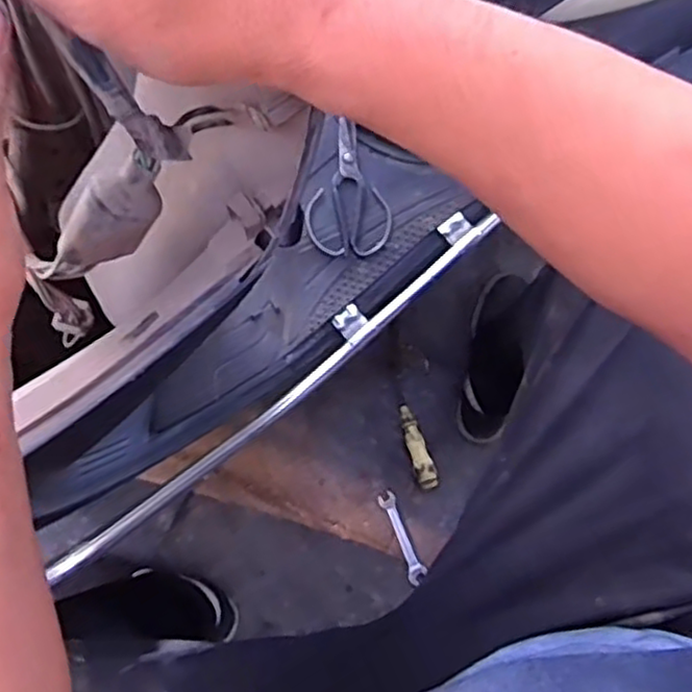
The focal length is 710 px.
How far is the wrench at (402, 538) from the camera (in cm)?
103.2
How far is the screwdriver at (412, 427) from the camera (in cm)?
106.9
